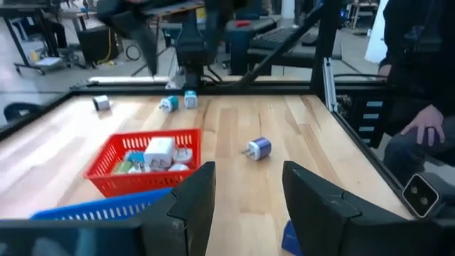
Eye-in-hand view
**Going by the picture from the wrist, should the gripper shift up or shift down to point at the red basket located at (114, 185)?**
down

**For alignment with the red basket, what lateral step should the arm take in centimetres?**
17 centimeters left

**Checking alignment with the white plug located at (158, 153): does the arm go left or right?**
left

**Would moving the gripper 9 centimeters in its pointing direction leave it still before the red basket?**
yes

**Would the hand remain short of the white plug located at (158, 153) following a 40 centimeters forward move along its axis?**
no

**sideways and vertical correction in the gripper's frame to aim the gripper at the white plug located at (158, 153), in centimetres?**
12 centimeters left, 10 centimeters down

